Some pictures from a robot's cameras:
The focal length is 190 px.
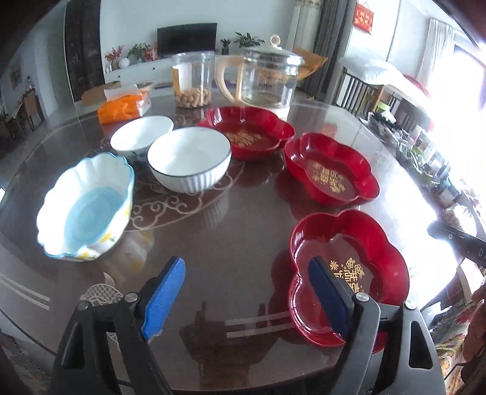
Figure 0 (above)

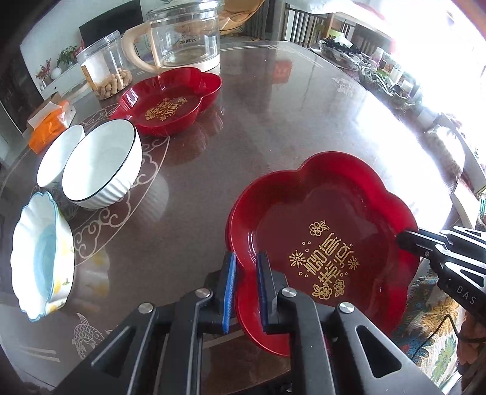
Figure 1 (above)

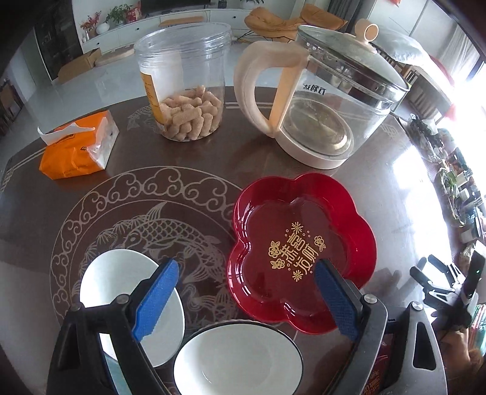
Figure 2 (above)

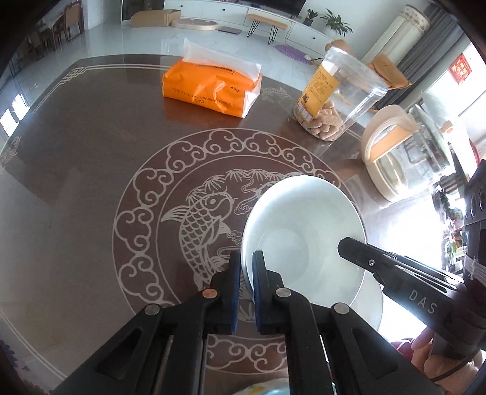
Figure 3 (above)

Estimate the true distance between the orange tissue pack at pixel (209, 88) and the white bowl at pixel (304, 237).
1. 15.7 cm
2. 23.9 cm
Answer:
2
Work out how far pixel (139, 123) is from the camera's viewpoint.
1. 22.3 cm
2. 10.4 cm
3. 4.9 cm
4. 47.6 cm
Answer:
1
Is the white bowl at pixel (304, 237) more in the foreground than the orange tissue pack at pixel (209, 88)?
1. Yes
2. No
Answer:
1
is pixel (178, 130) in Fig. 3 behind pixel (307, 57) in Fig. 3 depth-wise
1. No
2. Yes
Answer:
1
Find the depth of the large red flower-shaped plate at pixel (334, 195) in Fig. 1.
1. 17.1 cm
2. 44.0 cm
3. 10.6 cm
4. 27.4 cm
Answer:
1
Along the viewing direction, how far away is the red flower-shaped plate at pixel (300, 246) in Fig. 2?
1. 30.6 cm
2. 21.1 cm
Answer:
2
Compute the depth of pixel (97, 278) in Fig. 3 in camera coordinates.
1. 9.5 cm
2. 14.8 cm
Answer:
2
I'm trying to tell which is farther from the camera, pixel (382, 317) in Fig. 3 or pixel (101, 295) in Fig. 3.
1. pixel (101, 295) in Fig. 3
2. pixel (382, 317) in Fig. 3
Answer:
2
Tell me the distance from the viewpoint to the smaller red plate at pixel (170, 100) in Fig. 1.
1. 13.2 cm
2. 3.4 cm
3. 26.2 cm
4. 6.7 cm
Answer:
3
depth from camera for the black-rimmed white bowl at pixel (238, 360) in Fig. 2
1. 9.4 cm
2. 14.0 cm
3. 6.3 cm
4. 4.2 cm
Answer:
2
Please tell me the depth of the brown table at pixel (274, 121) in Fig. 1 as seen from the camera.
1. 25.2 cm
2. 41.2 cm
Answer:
1
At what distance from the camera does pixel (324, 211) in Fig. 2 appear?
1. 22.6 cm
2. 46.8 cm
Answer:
1
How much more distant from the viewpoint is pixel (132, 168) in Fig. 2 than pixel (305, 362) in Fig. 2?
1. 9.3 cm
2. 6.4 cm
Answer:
2
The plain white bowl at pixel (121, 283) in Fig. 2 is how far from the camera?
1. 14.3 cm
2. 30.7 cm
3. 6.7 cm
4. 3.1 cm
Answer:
1
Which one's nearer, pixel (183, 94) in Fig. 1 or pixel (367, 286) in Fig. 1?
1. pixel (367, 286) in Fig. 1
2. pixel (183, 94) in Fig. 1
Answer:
1
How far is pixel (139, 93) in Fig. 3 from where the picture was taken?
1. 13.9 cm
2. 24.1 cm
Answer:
2
